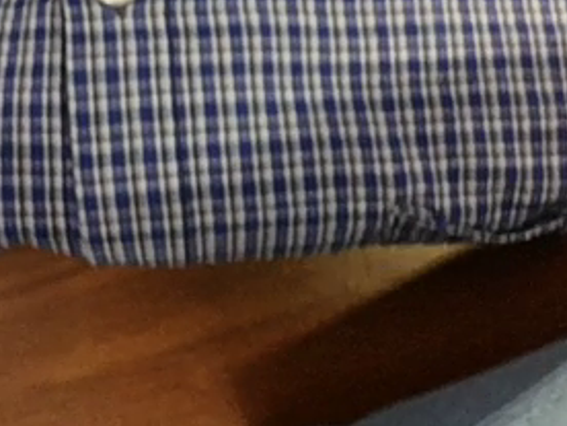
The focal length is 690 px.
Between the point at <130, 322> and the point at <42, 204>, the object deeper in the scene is the point at <130, 322>.
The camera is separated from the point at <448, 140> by 16.3 cm.
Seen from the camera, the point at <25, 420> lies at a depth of 18.9 cm.
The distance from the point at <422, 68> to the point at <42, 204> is 9.5 cm.
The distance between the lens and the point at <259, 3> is 15.6 cm.
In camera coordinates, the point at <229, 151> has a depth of 15.6 cm.
